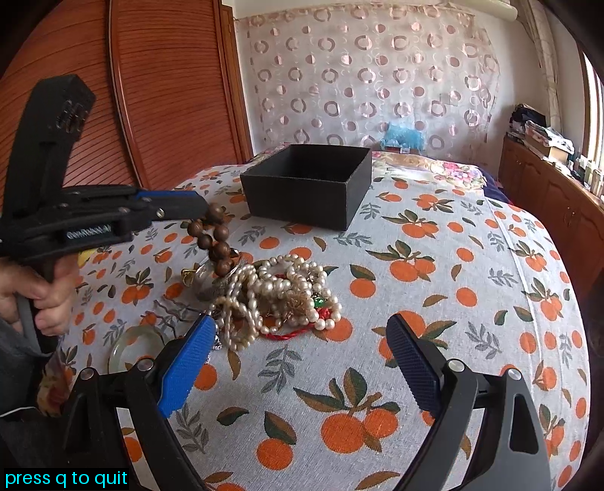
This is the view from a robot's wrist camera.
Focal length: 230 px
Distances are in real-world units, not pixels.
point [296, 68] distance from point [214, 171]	1.86 metres
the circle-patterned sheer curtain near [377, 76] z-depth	1.43 metres
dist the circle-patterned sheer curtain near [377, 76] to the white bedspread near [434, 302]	2.05 metres
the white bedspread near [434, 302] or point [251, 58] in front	the white bedspread near [434, 302]
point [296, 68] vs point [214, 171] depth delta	1.12 metres
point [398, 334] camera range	0.10 metres
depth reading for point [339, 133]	1.89 metres
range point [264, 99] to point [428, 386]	2.42 metres
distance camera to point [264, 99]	1.88 metres
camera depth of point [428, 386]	0.06 metres
